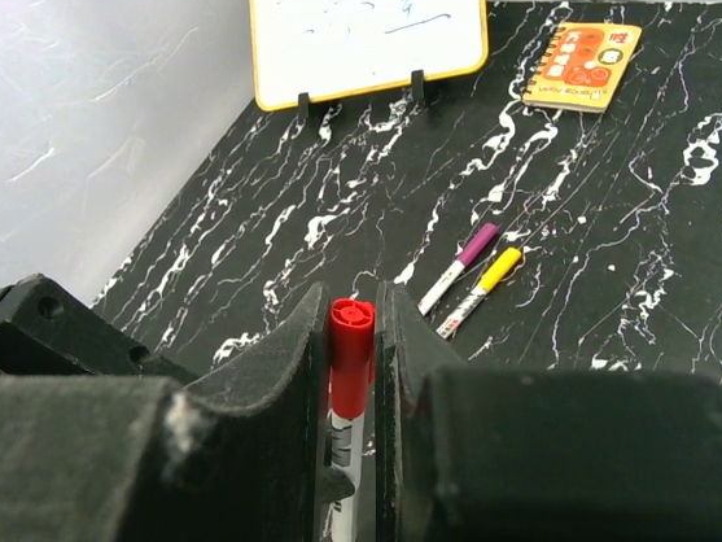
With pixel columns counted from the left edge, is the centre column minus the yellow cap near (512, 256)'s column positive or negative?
Negative.
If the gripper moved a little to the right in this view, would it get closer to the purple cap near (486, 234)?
Yes.
